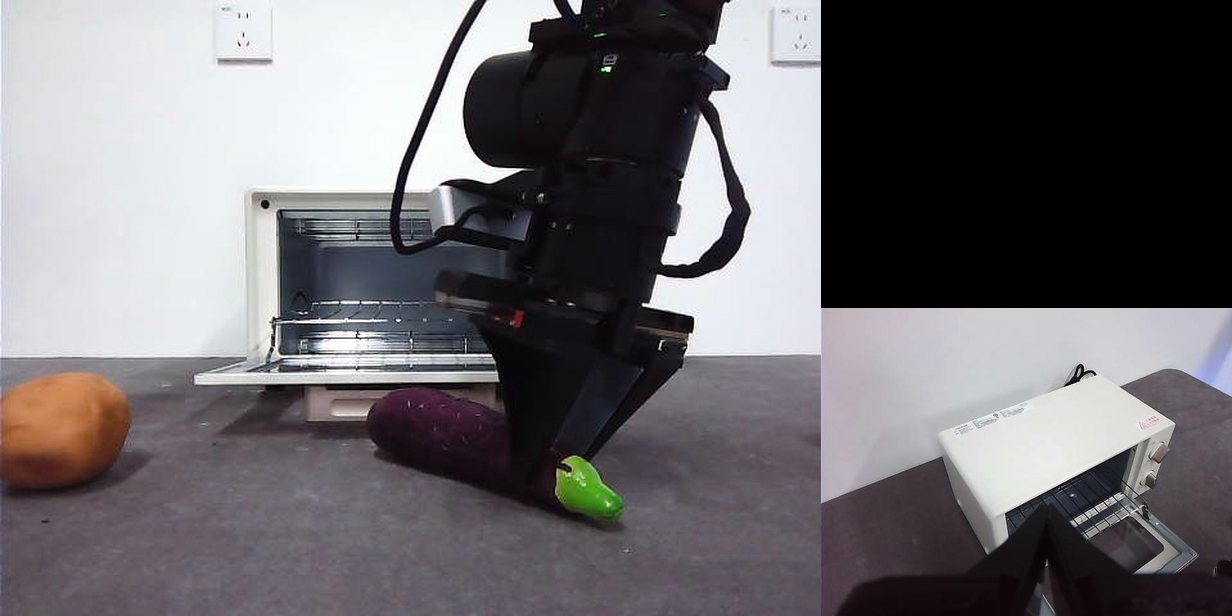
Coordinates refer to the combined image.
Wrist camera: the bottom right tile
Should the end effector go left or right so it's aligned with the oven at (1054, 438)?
right
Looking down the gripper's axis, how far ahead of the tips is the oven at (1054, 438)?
approximately 38.5 centimetres
